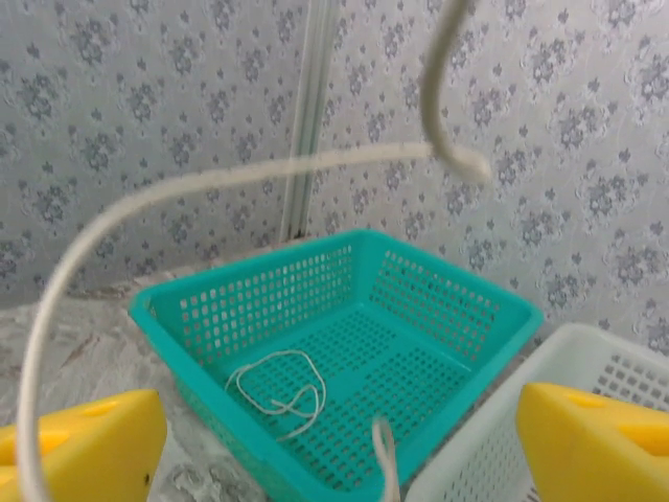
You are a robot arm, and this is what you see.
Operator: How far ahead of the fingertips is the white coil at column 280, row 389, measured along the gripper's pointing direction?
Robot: about 0.248 metres
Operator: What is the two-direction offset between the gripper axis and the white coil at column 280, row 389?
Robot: 0.057 metres left, then 0.234 metres down
